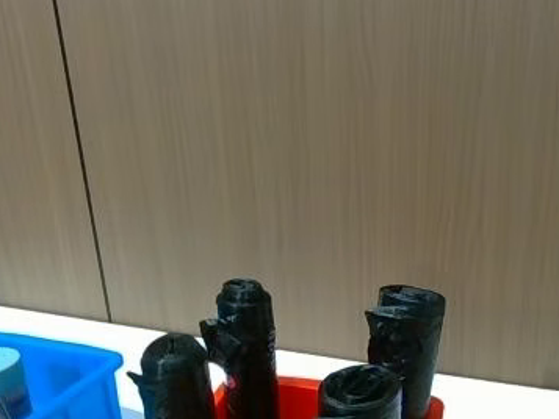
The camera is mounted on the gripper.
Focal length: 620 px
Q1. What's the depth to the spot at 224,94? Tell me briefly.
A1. The camera is 63.2 cm from the spot at 224,94.

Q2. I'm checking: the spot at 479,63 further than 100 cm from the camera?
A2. Nope.

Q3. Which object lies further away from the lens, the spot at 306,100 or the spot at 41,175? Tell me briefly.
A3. The spot at 41,175.

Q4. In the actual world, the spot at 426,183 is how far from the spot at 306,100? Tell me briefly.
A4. I'd say 13.9 cm.

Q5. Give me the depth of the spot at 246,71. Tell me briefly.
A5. Estimated at 61.6 cm.

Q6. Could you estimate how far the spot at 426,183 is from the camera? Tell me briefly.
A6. It's about 57.1 cm away.

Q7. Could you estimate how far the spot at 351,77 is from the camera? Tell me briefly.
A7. It's 57.4 cm away.

